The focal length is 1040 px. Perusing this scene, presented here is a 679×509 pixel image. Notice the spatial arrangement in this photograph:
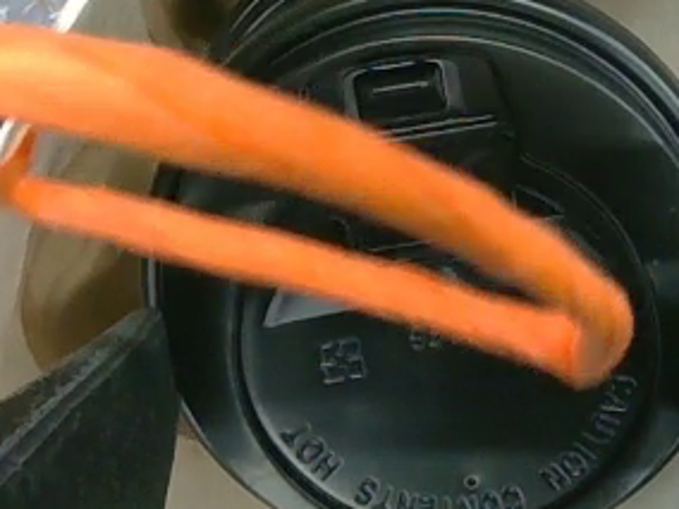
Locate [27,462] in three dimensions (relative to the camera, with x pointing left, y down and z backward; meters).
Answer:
(0.027, 0.018, -0.097)

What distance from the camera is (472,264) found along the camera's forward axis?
0.489 ft

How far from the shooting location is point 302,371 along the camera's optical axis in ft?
0.484

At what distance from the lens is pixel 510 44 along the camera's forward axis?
0.134m

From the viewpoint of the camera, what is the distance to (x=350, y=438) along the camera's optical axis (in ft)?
0.491

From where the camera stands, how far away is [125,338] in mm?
131

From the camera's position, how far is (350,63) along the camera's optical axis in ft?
0.441

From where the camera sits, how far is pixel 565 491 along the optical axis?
14.8 cm

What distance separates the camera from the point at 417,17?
0.441 feet

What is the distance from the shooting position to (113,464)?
0.118 m
